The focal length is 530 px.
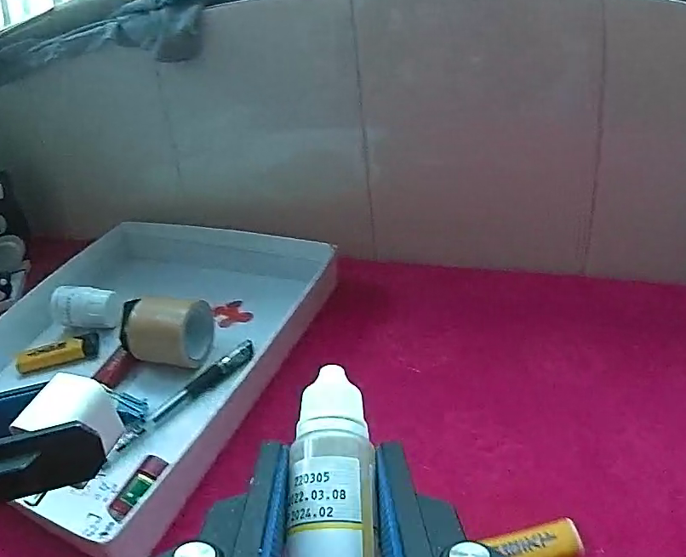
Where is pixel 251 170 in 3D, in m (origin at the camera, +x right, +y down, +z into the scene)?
(-0.085, -0.102, 0.482)

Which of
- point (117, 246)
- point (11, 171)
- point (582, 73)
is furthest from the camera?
point (11, 171)

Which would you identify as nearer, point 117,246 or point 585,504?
point 585,504

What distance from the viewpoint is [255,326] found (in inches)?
16.38

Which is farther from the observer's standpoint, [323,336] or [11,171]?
[11,171]

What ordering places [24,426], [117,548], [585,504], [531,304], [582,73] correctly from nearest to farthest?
[24,426], [117,548], [585,504], [582,73], [531,304]

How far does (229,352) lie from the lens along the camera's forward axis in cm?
39.0

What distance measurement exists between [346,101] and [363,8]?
0.081 metres

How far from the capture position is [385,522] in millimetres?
95

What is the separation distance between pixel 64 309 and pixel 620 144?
486 millimetres

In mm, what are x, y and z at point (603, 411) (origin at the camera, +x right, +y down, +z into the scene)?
(171, 84, 304)

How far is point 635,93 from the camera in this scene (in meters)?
0.347

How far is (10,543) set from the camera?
0.248 m

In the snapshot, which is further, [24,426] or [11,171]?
[11,171]

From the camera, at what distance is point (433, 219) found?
45.6 cm

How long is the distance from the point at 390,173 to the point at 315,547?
0.381 meters

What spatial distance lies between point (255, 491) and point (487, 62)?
1.216 ft

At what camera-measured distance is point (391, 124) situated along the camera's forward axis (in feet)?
1.386

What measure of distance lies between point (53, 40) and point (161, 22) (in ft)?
0.516

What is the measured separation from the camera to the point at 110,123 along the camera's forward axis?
495mm

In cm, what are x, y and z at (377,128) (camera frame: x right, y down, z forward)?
(2.9, -12.6, 42.8)

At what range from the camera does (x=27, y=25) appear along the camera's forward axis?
47.9cm

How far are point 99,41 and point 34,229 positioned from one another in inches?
11.48
